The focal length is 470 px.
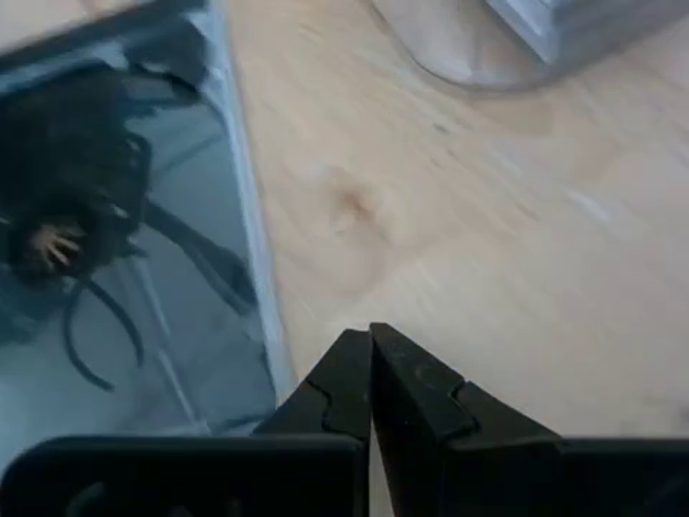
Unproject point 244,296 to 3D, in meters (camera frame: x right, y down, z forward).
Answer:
(-0.026, 0.010, 0.119)

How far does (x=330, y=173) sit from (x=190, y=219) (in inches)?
1.61

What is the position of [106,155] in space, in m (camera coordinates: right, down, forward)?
(-0.072, -0.031, 0.139)

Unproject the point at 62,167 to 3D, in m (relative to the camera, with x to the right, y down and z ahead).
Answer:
(-0.087, -0.028, 0.140)

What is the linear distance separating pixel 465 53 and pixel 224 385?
10.9 centimetres

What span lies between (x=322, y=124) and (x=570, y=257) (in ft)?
0.240

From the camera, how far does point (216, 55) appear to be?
0.475 feet

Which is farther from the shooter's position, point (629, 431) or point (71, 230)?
point (71, 230)

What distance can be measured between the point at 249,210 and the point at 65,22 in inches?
4.36

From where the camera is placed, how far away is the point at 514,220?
0.378 ft

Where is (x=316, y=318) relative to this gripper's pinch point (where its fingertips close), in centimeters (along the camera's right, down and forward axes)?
(-1.3, -0.4, 0.6)

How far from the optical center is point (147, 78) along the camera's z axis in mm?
145

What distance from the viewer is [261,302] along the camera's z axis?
0.389ft

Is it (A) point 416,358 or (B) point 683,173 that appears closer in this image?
(A) point 416,358

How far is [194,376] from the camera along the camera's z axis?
0.114 metres

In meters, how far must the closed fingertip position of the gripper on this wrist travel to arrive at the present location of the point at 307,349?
0.015

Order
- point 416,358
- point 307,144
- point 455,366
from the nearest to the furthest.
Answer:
point 416,358, point 455,366, point 307,144

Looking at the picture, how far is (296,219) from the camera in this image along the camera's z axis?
12.5 centimetres

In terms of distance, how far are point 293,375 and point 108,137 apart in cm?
9.4

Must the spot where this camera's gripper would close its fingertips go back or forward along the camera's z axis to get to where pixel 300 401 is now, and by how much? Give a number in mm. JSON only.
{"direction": "back", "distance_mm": 41}

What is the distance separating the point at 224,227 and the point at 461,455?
3.53 inches

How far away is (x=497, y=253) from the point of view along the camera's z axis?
11.4cm

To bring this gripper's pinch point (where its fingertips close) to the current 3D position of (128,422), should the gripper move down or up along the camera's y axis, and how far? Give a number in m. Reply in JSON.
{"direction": "down", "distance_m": 0.022}

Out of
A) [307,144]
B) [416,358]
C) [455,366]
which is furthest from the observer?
[307,144]

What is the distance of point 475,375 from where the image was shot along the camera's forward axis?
106 millimetres

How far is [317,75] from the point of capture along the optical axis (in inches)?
5.45

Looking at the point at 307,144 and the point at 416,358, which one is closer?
the point at 416,358
